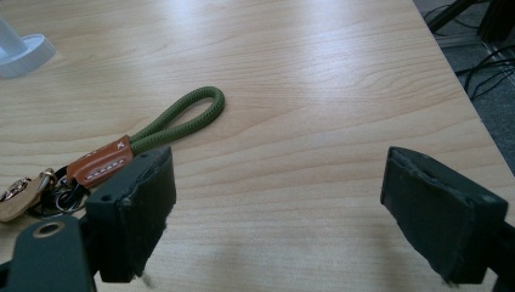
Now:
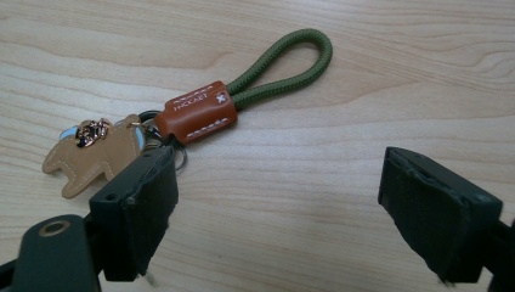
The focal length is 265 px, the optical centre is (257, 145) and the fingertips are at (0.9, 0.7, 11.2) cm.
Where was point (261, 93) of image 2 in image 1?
[157, 137]
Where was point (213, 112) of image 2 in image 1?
[112, 156]
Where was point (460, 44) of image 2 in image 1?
[341, 73]
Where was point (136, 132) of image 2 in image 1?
[44, 179]
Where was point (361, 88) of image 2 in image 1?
[251, 121]
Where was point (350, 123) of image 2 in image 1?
[240, 149]
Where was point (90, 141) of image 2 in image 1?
[9, 196]
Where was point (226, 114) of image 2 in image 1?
[123, 157]
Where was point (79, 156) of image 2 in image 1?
out of view
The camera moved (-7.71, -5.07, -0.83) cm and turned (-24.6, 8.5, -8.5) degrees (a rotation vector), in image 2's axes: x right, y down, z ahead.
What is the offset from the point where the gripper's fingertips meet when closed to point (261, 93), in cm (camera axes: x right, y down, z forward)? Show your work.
Same point in image 1: (157, 137)
Lens distortion: small
With the camera's turn undone = (157, 137) rotated by (24.6, -8.5, 8.5) degrees = (104, -14)
Disparity in x = 104 - 261 = -157 px
Pixels from centre = 104 - 257 = -153 px
Depth = (focal length * move right - pixels from centre * move ahead) / disparity = (265 * (-7.71) - (-153) * (-0.83)) / (-157) = (-2043.15 - 126.99) / (-157) = -2170.14 / (-157) = 13.8 cm
Right of the camera = (x - centre x) * depth / focal length = (261 - 257) * 13.8 / 265 = 0.2 cm
Down from the camera = (y - centre y) * depth / focal length = (93 - 145) * 13.8 / 265 = -2.7 cm
From the fingertips = (right, down, depth) - fingertips = (0.2, -2.7, 13.8) - (0.9, 0.7, 11.2) = (-0.7, -3.4, 2.6) cm
If I closed now, would that point be between the fingertips? no
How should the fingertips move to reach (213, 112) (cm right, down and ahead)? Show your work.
Same point in image 1: (112, 156)
Lens distortion: small
With the camera's turn undone = (112, 156) rotated by (24.6, -8.5, 8.5) degrees = (46, 0)
Disparity in x = 46 - 213 = -167 px
Pixels from centre = 46 - 257 = -211 px
Depth = (focal length * move right - pixels from centre * move ahead) / disparity = (265 * (-7.71) - (-211) * (-0.83)) / (-167) = (-2043.15 - 175.13) / (-167) = -2218.28 / (-167) = 13.3 cm
Right of the camera = (x - centre x) * depth / focal length = (213 - 257) * 13.3 / 265 = -2.2 cm
Down from the camera = (y - centre y) * depth / focal length = (112 - 145) * 13.3 / 265 = -1.7 cm
From the fingertips = (right, down, depth) - fingertips = (-2.2, -1.7, 13.3) - (0.9, 0.7, 11.2) = (-3.1, -2.4, 2.1) cm
If I closed now, would that point be between the fingertips? no
